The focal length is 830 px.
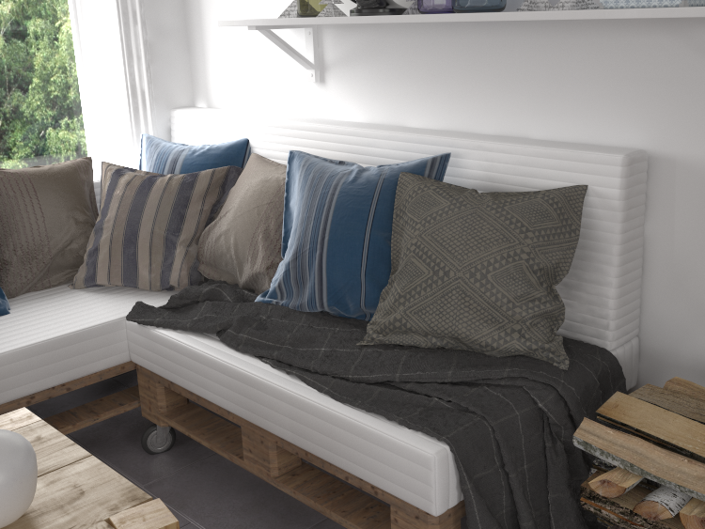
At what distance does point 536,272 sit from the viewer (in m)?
1.90

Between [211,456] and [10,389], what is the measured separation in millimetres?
599

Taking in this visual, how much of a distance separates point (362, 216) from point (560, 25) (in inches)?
28.0

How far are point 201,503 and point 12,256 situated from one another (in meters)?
1.01

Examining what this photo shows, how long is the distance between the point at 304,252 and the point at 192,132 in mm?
1194

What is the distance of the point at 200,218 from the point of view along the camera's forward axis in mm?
2701

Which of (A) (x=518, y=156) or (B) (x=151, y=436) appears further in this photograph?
(B) (x=151, y=436)

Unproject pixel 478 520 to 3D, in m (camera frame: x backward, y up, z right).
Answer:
(-1.67, -0.51, 0.25)

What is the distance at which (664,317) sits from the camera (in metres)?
2.08

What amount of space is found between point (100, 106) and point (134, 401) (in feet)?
4.59

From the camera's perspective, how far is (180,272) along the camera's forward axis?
2613 mm

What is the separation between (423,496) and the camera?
65.4 inches

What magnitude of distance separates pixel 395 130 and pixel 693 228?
92cm

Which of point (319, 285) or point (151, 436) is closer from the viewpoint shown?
point (319, 285)

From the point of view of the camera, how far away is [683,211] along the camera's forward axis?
1.97m

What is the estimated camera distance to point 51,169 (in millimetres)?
2868

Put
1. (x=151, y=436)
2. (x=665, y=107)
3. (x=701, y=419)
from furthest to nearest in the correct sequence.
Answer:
1. (x=151, y=436)
2. (x=665, y=107)
3. (x=701, y=419)

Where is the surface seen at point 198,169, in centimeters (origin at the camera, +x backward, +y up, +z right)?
(-295, 33, -54)

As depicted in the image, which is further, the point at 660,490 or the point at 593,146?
the point at 593,146

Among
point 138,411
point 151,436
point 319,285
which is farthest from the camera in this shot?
point 138,411

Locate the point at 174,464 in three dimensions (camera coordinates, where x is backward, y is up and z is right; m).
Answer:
(-2.49, -0.59, -0.52)

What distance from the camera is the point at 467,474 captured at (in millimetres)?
1661

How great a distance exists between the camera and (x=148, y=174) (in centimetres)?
288
